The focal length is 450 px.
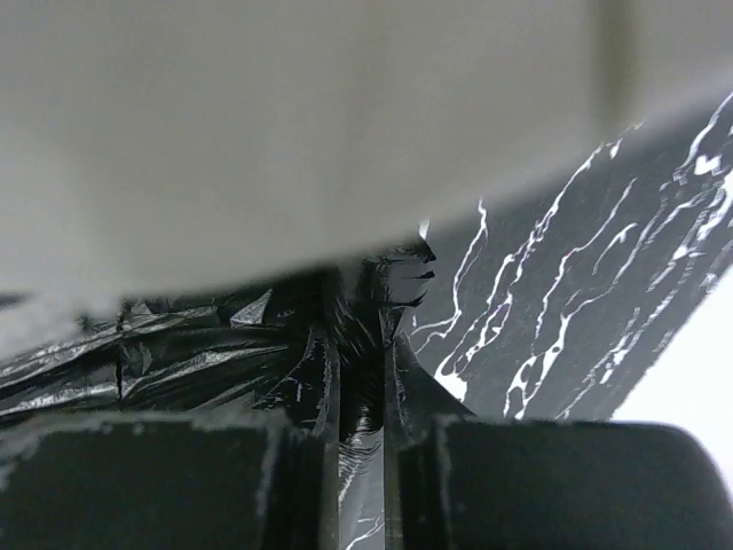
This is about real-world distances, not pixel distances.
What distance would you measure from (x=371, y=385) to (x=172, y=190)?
0.074 meters

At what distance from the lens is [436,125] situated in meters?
0.127

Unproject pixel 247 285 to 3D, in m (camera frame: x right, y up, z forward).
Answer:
(-0.037, -0.002, 0.136)

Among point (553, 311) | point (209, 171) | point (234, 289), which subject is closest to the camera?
point (209, 171)

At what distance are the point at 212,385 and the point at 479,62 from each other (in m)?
0.126

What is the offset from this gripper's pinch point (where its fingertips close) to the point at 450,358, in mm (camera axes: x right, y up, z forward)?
(36, -14, 44)

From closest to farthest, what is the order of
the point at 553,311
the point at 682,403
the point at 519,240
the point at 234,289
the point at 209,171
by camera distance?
1. the point at 209,171
2. the point at 234,289
3. the point at 519,240
4. the point at 553,311
5. the point at 682,403

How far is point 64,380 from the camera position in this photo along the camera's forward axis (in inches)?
5.08

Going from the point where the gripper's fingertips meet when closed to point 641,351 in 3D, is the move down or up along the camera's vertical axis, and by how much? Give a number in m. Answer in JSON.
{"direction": "down", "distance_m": 0.025}

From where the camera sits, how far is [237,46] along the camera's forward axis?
3.74 inches

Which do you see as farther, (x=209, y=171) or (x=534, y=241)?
(x=534, y=241)

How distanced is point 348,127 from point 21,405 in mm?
122

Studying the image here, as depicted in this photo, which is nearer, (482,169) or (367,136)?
(367,136)

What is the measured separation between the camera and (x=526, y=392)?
0.790 ft

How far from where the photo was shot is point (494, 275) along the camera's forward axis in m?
0.175

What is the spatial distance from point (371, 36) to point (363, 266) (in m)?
0.058

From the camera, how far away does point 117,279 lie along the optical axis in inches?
4.88

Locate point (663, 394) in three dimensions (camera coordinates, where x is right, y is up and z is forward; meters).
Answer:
(0.224, -0.088, 0.340)

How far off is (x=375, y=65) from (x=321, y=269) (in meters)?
0.060

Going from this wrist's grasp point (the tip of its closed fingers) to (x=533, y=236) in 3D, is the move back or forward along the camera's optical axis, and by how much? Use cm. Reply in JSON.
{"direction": "forward", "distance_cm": 2.3}

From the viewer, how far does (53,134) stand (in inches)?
3.55

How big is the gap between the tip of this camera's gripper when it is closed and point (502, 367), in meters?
0.096

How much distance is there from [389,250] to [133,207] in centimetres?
7.0

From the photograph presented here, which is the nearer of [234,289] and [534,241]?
[234,289]

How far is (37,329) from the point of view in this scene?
0.126m

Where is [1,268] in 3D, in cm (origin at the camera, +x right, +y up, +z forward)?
(-9.4, 0.3, 11.3)

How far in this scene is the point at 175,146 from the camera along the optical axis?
0.101 metres
